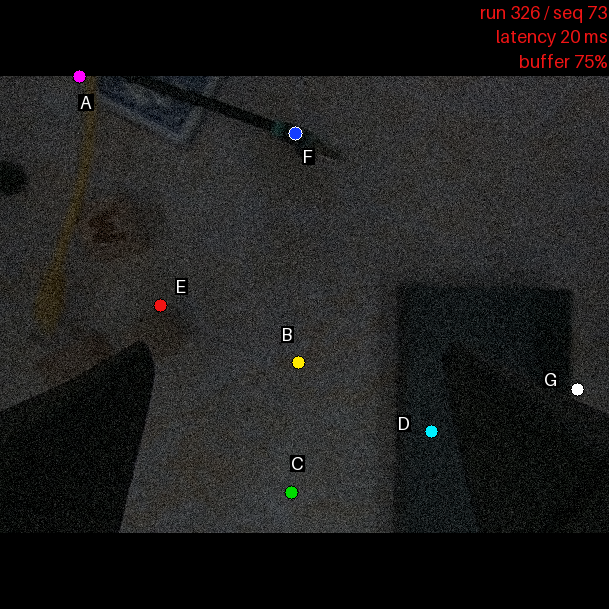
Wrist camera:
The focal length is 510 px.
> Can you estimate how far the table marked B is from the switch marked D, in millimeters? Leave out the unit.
88
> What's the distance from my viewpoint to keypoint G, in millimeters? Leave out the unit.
326
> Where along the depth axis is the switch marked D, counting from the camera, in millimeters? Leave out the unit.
293
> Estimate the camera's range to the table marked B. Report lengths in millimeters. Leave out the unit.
312
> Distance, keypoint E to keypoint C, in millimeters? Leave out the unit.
140
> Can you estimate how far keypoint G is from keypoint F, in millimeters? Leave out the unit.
239
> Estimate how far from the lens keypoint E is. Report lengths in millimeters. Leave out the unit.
306
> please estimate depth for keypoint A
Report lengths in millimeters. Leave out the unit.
299
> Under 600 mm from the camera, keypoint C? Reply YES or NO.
YES
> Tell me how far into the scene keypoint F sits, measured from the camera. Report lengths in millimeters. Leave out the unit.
285
